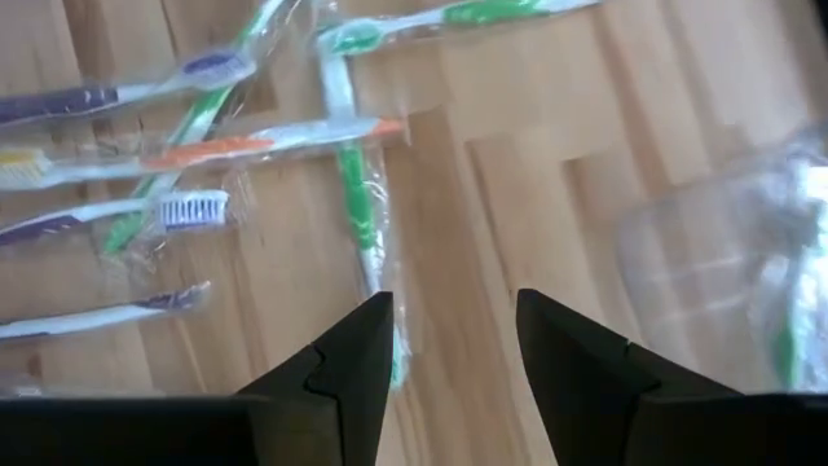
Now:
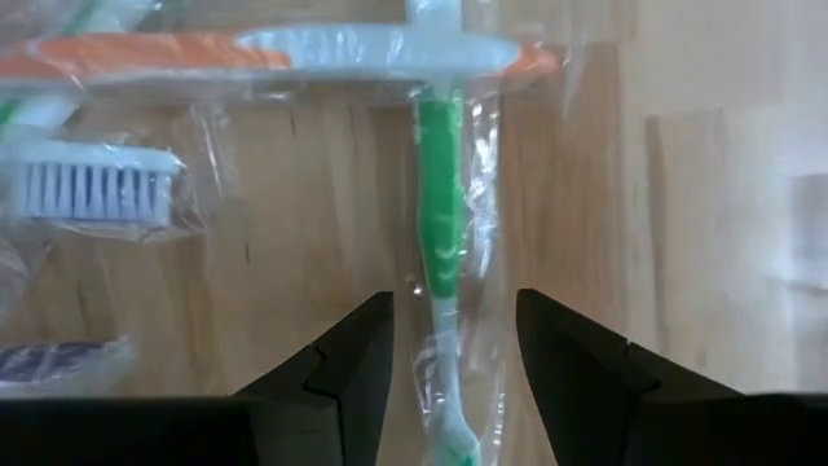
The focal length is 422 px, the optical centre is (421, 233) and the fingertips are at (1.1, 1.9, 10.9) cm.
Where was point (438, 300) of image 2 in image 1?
[363, 251]
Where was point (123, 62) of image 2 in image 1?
[200, 154]
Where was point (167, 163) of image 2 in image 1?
[222, 195]
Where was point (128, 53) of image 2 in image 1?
[202, 148]
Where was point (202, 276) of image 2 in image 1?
[239, 250]
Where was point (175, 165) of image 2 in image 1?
[225, 195]
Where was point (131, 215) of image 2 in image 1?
[207, 220]
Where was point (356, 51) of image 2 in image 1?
[304, 134]
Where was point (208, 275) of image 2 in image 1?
[243, 250]
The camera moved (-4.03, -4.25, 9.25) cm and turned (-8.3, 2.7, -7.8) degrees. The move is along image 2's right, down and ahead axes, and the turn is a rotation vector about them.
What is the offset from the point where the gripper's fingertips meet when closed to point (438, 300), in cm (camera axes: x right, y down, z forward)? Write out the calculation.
In image 1: (363, 251)
Lens distortion: small
Without the rotation = (363, 251) rotated by (8.3, -2.7, 7.8) degrees = (344, 180)
Shift in y = 180 − 300 = -120 px
Pixels from centre = 180 − 233 = -53 px
Depth = (focal length × move down − pixels from centre × move ahead) ÷ shift = (422 × (-4.25) − (-53) × 9.25) ÷ (-120) = (-1793.5 − (-490.25)) ÷ (-120) = -1303.25 ÷ (-120) = 10.9 cm
Right of the camera = (x − centre x) × depth ÷ focal length = (438 − 421) × 10.9 ÷ 422 = 0.4 cm
Down from the camera = (y − centre y) × depth ÷ focal length = (300 − 233) × 10.9 ÷ 422 = 1.7 cm
Offset = (right, down, depth) − fingertips = (0.4, 1.7, 10.9) − (1.1, 1.9, 10.9) = (-0.7, -0.2, 0.0) cm
Between the fingers? yes
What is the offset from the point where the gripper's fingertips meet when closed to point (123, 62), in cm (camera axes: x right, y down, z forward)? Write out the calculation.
In image 1: (200, 154)
Lens distortion: small
Without the rotation = (200, 154) rotated by (8.3, -2.7, 7.8) degrees = (181, 52)
Shift in x = 181 − 123 = 58 px
Pixels from centre = 181 − 421 = -240 px
Depth = (focal length × move right − pixels from centre × move ahead) ÷ shift = (422 × (-4.03) − (-240) × 9.25) ÷ 58 = (-1700.66 − (-2220)) ÷ 58 = 519.34 ÷ 58 = 9.0 cm
Right of the camera = (x − centre x) × depth ÷ focal length = (123 − 421) × 9.0 ÷ 422 = -6.4 cm
Down from the camera = (y − centre y) × depth ÷ focal length = (62 − 233) × 9.0 ÷ 422 = -3.6 cm
Offset = (right, down, depth) − fingertips = (-6.4, -3.6, 9.0) − (1.1, 1.9, 10.9) = (-7.5, -5.5, -1.9) cm
Between the fingers? no
